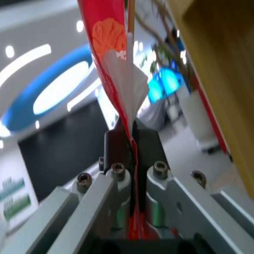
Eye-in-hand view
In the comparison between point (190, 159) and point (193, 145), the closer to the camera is point (190, 159).
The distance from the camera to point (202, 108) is 158 cm.
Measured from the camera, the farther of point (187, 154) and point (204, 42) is point (187, 154).
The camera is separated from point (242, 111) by 55 cm.
